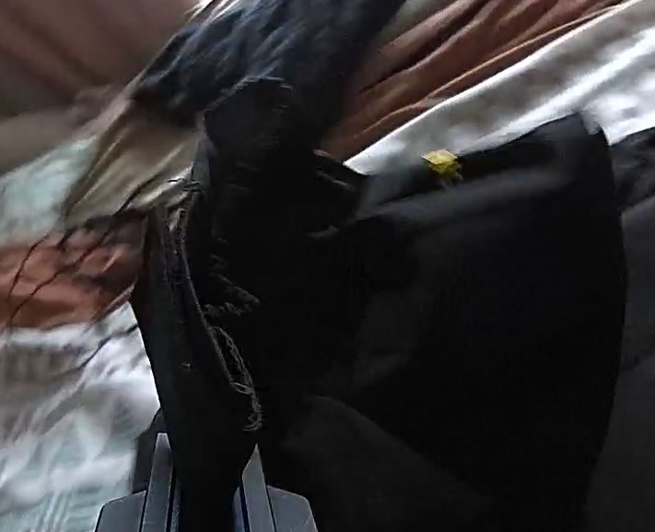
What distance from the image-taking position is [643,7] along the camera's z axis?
0.458 metres

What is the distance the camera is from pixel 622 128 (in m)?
0.396

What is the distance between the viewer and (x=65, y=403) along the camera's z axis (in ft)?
1.867

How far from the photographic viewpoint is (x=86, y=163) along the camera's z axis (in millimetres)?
908

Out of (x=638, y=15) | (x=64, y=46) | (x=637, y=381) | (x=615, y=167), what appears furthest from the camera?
(x=64, y=46)

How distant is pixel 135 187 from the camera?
2.668 feet

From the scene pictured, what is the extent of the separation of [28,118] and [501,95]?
116.0 cm

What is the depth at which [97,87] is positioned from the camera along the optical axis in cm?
139.2

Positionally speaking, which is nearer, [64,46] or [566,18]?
[566,18]

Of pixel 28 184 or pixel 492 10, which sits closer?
pixel 492 10

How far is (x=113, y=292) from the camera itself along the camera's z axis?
725 millimetres

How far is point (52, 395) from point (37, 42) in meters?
1.122

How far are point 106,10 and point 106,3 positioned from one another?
0.021m

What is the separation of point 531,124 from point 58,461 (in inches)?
21.66

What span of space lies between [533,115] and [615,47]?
0.391ft

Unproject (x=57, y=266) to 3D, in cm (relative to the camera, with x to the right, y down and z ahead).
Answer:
(-39.2, -0.3, 76.2)

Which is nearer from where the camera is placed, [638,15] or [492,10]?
[638,15]

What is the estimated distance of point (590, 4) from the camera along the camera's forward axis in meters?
0.540

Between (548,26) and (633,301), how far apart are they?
0.418m

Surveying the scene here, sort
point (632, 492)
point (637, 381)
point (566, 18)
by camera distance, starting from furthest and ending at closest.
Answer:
point (566, 18)
point (637, 381)
point (632, 492)

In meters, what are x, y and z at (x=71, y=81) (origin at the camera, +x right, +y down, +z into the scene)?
(-0.664, -0.510, 1.357)

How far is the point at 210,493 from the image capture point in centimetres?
9.4

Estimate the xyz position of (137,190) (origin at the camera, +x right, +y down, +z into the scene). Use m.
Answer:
(-0.276, -0.114, 0.798)
